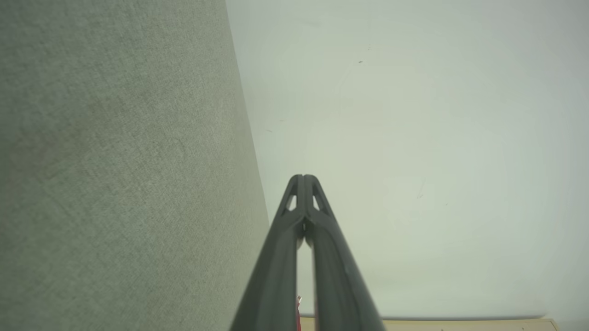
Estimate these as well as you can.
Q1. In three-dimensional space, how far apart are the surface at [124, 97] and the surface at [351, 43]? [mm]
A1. roughly 498 millimetres

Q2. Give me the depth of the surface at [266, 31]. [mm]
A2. roughly 499 millimetres

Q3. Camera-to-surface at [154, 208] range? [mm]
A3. roughly 171 millimetres

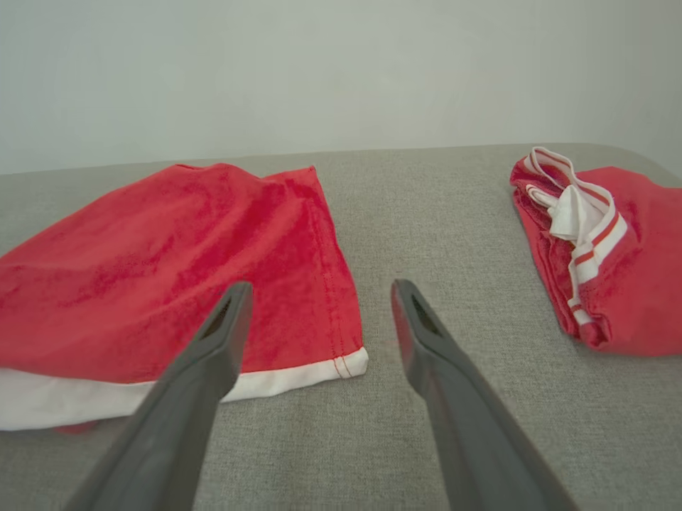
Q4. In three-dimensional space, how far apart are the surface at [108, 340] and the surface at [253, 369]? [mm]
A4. roughly 72 millimetres

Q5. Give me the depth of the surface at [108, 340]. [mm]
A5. roughly 162 millimetres

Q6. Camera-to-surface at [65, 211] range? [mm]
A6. roughly 349 millimetres

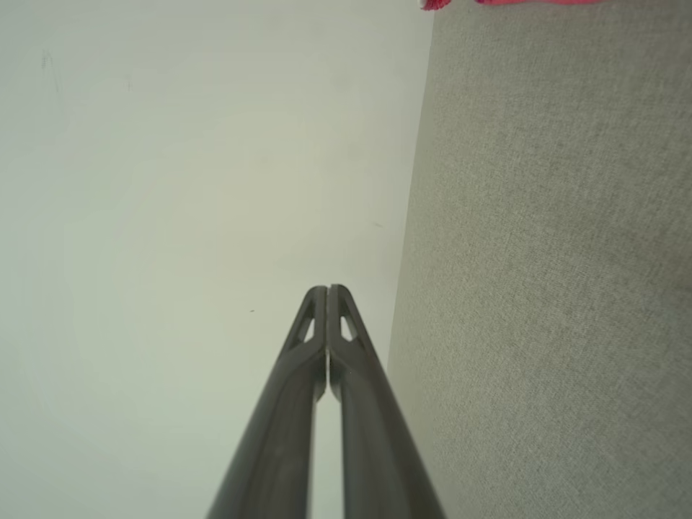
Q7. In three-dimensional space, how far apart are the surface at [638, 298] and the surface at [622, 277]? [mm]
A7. roughly 11 millimetres

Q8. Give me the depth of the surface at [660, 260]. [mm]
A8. roughly 139 millimetres

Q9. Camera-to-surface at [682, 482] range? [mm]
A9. roughly 124 millimetres

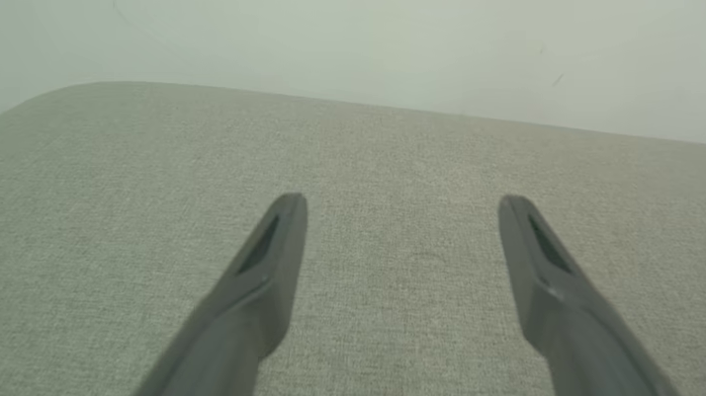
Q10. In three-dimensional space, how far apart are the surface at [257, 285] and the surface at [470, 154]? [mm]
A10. roughly 326 millimetres

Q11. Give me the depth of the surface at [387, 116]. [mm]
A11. roughly 445 millimetres

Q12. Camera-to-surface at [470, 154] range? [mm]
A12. roughly 384 millimetres

